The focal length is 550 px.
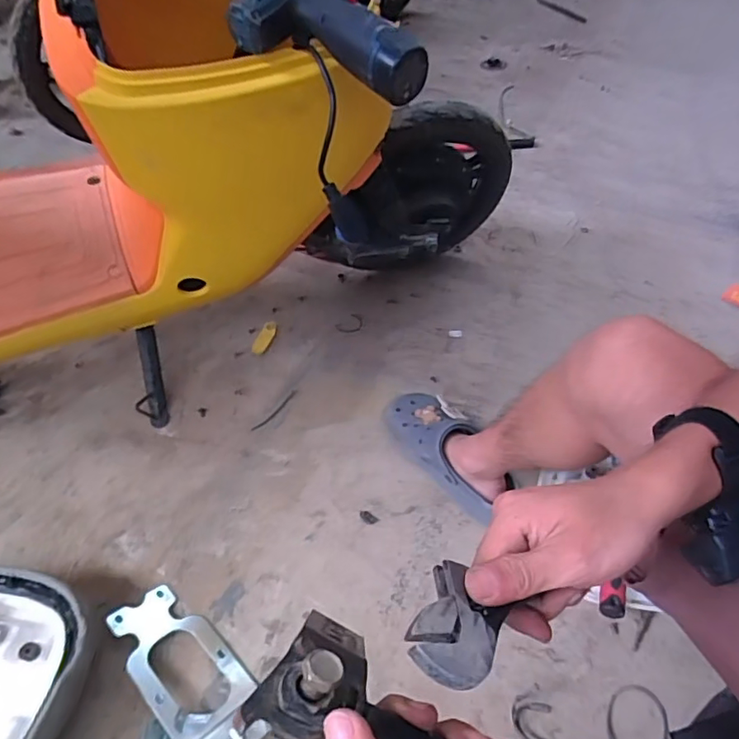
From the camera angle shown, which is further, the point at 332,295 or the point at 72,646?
the point at 332,295

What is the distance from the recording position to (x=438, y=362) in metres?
1.004

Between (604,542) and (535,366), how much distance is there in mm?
756

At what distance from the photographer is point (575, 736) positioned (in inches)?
23.75

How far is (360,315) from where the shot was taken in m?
1.099

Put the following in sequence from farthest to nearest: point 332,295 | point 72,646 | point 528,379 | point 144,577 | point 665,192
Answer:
point 665,192
point 332,295
point 528,379
point 144,577
point 72,646

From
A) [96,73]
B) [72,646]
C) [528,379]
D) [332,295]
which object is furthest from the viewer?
[332,295]

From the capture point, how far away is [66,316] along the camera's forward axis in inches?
32.44

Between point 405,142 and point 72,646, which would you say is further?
point 405,142

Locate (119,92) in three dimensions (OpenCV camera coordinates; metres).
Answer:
(-0.233, -0.261, 0.565)

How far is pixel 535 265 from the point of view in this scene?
1174 millimetres

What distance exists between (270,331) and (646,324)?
0.746 m

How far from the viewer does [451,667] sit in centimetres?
22.4

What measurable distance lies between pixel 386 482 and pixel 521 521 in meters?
0.571

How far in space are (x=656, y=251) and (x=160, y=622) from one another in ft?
3.934

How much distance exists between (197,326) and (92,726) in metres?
0.678

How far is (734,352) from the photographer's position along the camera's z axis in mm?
979

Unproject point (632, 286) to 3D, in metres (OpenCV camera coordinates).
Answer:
(0.558, -0.174, 1.121)

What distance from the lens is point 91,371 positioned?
1037 millimetres

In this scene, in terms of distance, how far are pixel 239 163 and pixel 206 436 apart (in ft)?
1.493

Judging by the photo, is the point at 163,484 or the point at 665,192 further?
the point at 665,192

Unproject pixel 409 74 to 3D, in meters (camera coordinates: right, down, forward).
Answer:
(0.039, -0.258, 0.499)

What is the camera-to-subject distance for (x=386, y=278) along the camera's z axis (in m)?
1.168
